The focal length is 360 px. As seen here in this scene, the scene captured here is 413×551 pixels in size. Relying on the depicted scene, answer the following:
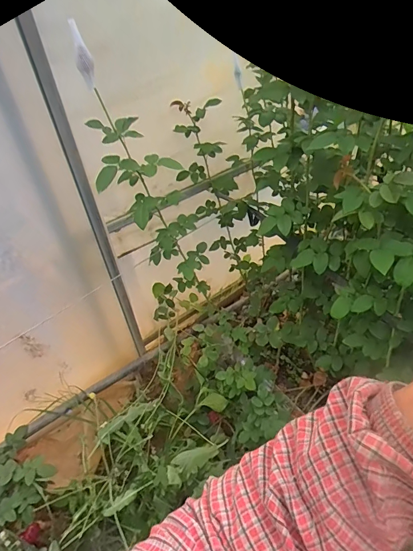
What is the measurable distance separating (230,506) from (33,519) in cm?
101.6

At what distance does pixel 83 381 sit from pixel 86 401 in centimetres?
6.8

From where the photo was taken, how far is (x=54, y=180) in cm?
86.3

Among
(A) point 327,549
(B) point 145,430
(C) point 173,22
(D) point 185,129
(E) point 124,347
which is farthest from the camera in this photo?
(E) point 124,347

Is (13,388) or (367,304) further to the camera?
(13,388)

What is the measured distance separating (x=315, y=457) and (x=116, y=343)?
42.06 inches

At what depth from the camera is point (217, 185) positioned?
1104 millimetres

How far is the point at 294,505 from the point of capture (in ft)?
0.784

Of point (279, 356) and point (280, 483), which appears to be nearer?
point (280, 483)

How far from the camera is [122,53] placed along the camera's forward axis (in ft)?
2.517

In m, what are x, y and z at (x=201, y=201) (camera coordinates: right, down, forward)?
(-0.015, -0.232, 1.137)

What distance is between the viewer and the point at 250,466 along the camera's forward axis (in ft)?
0.925

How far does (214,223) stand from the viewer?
1169mm

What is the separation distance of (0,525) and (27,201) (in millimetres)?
863

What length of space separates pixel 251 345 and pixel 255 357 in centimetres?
4.4

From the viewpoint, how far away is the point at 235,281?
146.6 centimetres

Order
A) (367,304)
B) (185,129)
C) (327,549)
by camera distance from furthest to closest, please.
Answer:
(185,129)
(367,304)
(327,549)

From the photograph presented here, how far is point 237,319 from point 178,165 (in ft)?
2.322

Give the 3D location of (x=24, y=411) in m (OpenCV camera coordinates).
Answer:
(-0.559, 0.417, 1.112)

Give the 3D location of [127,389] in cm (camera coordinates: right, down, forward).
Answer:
(-27.3, 39.3, 125.2)

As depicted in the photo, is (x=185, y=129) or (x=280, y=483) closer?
(x=280, y=483)

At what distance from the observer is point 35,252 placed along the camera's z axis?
983 millimetres

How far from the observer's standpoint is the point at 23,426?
1083 millimetres
